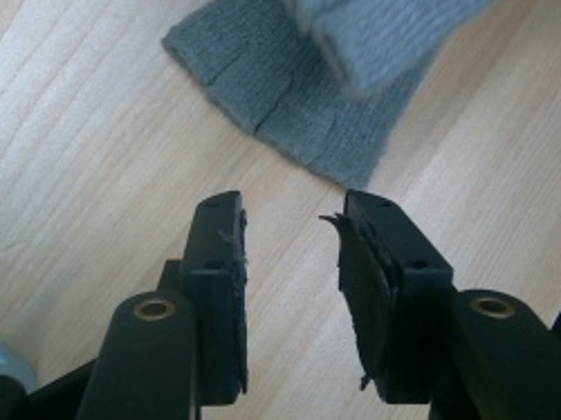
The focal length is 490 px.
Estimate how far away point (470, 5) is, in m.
0.135
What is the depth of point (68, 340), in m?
0.164
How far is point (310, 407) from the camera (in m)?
0.176
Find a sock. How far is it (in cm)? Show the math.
Pixel: (259, 68)
Edge pixels: (188, 18), (393, 125)
Size in the image = sqrt((393 - 188)^2 + (125 - 18)^2) = 231 px
Physical size ≈ 9.0 cm
Depth = focal length * physical size / size in the image = 490 * 9.0 / 231 = 19.1 cm
